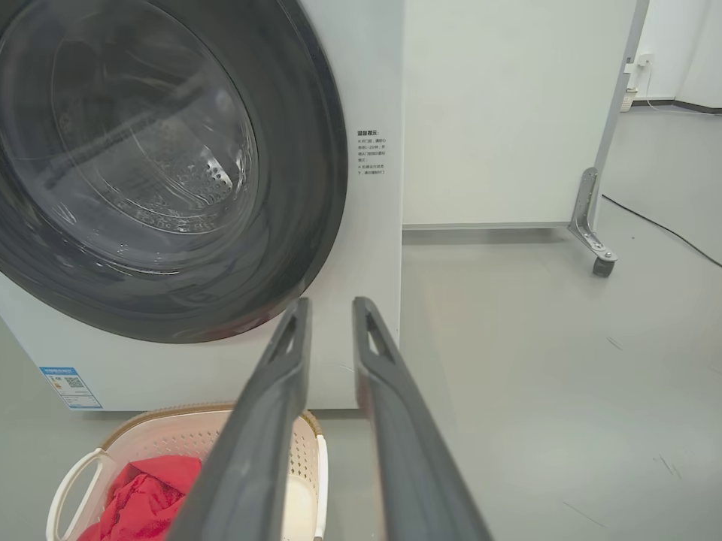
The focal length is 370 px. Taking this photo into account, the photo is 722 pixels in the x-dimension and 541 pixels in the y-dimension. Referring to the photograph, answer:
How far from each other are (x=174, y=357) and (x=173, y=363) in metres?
0.013

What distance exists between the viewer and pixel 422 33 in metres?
0.888

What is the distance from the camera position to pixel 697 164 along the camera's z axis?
175.1 cm

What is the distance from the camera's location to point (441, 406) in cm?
64.3

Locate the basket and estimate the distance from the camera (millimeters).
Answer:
[165, 436], 482 millimeters

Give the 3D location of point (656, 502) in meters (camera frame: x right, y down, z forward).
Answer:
(0.403, 0.315, 0.479)

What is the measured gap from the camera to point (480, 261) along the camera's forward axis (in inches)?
43.56

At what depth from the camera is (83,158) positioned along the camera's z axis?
0.446 m

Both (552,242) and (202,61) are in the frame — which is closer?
(202,61)

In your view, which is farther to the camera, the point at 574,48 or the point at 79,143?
the point at 574,48

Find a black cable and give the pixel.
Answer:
(708, 257)

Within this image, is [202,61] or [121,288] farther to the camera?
[121,288]

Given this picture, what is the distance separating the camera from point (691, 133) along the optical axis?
2287 millimetres

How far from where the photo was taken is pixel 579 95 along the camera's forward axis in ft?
3.075

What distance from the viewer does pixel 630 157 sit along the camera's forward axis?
1900 millimetres

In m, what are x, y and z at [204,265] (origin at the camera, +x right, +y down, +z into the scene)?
(-0.193, -0.006, 0.453)

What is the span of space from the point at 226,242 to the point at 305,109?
0.183m

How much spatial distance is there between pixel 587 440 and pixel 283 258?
21.46 inches

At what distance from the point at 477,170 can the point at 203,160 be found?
0.789 m
